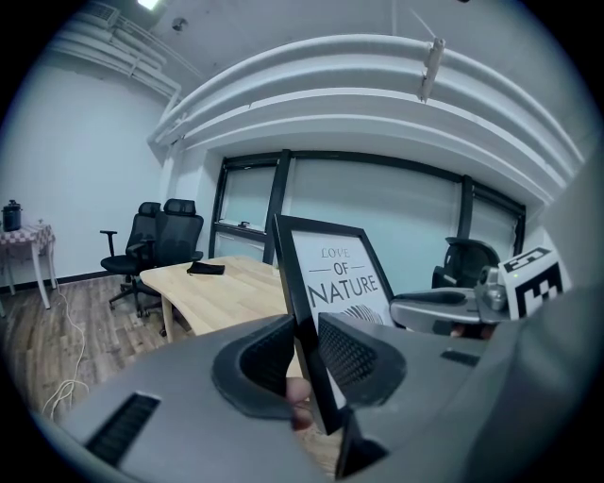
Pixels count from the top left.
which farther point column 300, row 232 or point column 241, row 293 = point column 241, row 293
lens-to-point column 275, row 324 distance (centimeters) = 9.5
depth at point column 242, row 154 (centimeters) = 142.8
